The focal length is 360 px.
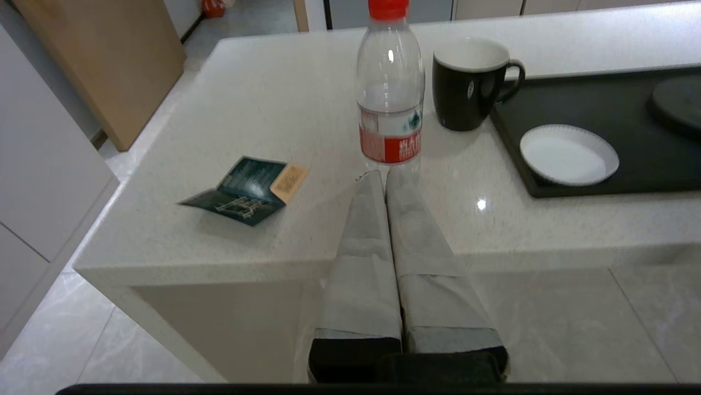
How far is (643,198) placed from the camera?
15.03 inches

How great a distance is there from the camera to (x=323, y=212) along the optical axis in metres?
0.403

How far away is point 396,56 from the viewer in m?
0.293

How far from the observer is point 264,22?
11.306ft

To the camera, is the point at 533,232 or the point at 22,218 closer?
the point at 533,232

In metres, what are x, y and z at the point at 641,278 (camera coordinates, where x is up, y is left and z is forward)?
(-0.249, -0.959, 1.183)

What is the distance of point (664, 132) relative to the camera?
450 mm

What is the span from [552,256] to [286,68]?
545 mm

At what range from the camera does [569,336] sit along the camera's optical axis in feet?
3.588

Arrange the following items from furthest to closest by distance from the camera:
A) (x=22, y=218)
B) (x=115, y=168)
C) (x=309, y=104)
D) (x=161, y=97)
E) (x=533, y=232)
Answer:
(x=161, y=97)
(x=115, y=168)
(x=22, y=218)
(x=309, y=104)
(x=533, y=232)

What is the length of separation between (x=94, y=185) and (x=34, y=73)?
503 millimetres

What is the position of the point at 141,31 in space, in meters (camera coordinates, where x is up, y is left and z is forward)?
(1.099, 1.345, 2.265)

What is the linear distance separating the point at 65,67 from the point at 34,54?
109 millimetres

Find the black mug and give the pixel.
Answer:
(468, 82)

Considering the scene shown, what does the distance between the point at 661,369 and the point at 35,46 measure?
2.651 metres

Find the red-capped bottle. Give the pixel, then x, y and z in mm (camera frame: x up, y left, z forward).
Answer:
[390,94], at (94, -33, 306)

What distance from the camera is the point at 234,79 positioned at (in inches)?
25.68

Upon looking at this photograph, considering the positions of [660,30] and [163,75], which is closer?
[660,30]

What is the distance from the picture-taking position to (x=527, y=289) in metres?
1.194
